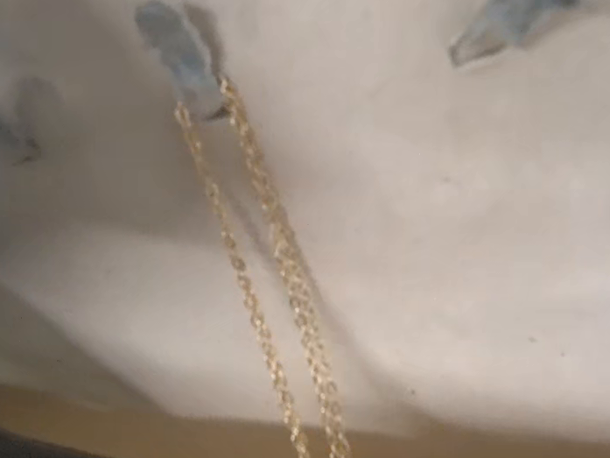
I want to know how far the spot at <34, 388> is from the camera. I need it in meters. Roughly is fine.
0.16 metres.

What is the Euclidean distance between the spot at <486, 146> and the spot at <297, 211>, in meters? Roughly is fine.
0.03 metres.

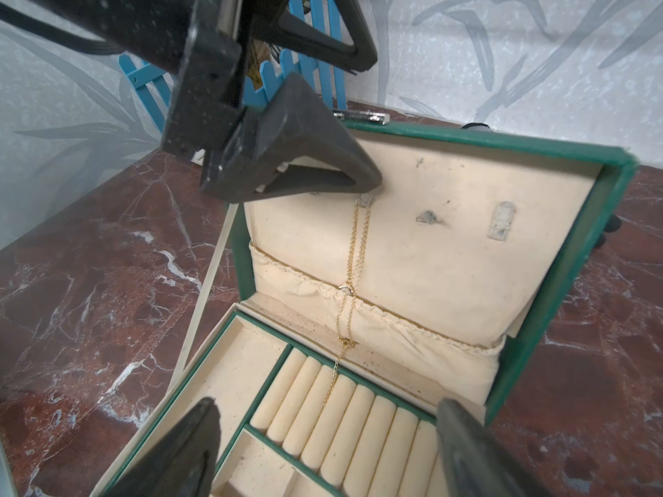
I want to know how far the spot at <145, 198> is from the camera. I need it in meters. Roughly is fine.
0.50 metres.

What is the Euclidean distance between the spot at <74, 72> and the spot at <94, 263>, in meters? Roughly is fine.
0.36 metres.

